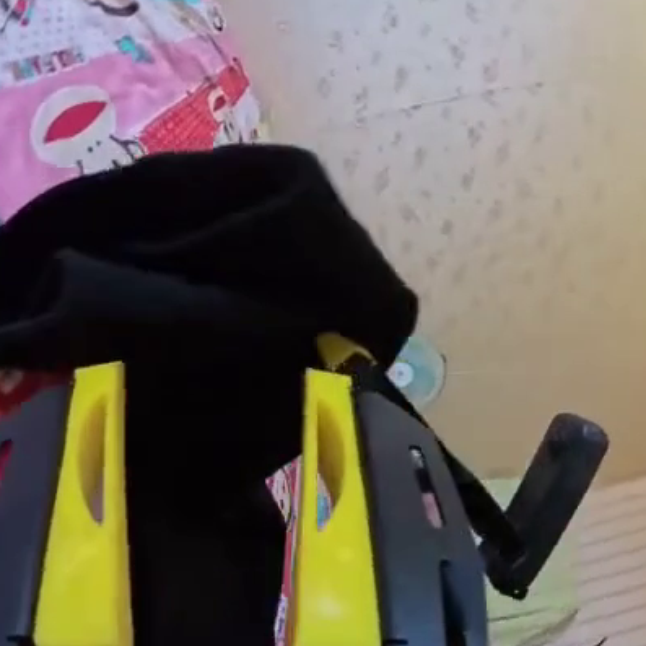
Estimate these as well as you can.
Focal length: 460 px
i need the depth for the surface at column 519, row 160
Tell me briefly. Answer: Somewhere near 1.52 m.
I'd like the distance from the camera to the surface at column 404, row 148. Tell me briefly. Answer: It's 1.49 m away.
From the camera, how far is the surface at column 528, row 381? Tell me briefly. Answer: The camera is 2.02 m from the surface at column 528, row 381.
Of the surface at column 537, row 279 and the surface at column 563, row 126, which is a longer way from the camera? Tell me briefly. Answer: The surface at column 537, row 279 is farther.
Which is more close to camera, the surface at column 453, row 397 or the surface at column 488, row 61? Tell me briefly. Answer: It looks like the surface at column 488, row 61 is nearer.
distance the surface at column 528, row 381 and the surface at column 404, row 148
Tell me briefly. Answer: They're about 1.17 m apart.
